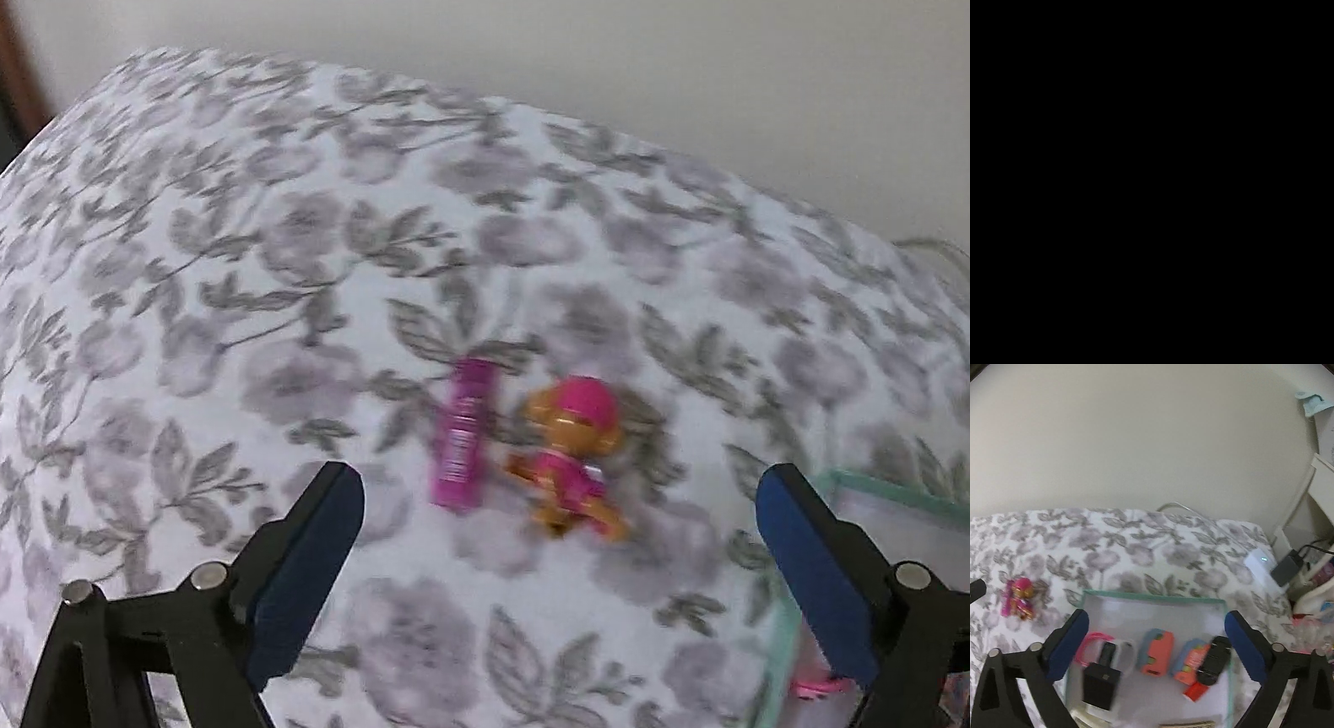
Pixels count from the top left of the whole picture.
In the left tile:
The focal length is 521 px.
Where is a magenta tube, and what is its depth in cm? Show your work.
Location: (464, 435)
Endpoints: (436, 430), (486, 437)
Span in pixels = sqrt((486 - 436)**2 + (437 - 430)**2) = 50 px
Physical span ~ 2.6 cm
Distance from the camera = focal length * physical span / span in pixels = 521 * 2.6 / 50 = 27.1 cm
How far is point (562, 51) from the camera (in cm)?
39.6
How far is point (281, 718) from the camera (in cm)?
17.0
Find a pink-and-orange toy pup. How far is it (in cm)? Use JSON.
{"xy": [572, 452], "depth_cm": 24.0}
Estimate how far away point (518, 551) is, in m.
0.234
